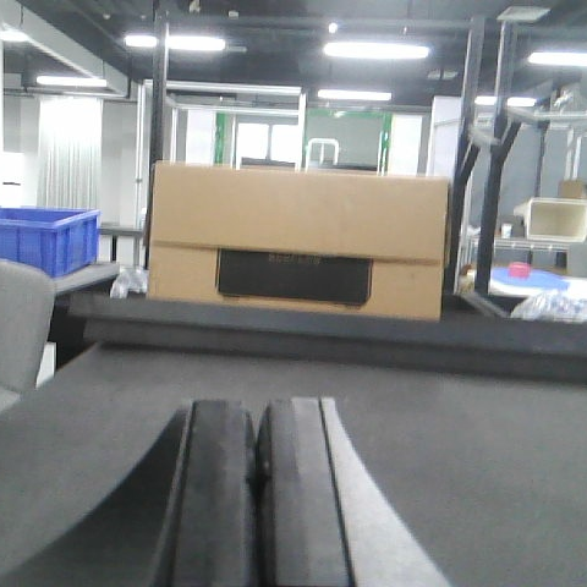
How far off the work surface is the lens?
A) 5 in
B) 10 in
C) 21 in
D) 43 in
B) 10 in
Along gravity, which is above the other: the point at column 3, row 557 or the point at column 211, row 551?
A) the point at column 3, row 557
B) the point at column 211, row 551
B) the point at column 211, row 551
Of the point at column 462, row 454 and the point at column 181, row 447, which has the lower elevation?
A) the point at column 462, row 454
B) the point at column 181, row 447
A) the point at column 462, row 454
